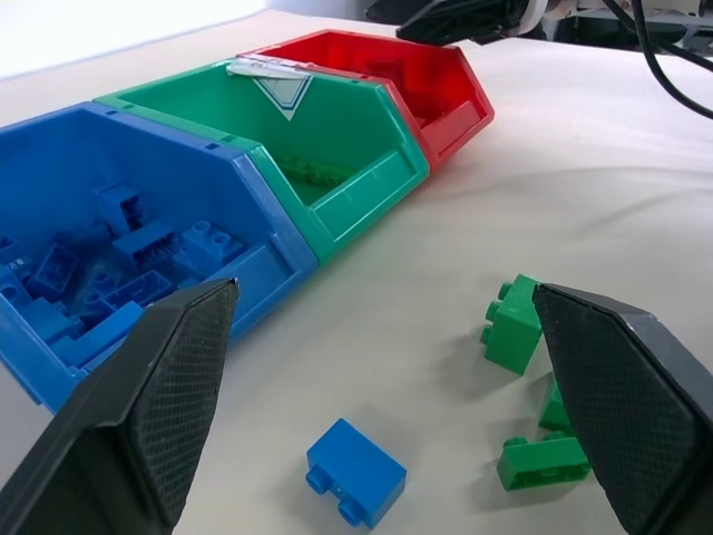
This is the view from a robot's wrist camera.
- depth at the blue block at (357,473): 15.1 centimeters.
- depth to the point at (403,313): 22.6 centimeters.
- range to the point at (128,358): 6.4 centimeters.
- the point at (560,137) observed depth: 38.6 centimeters.
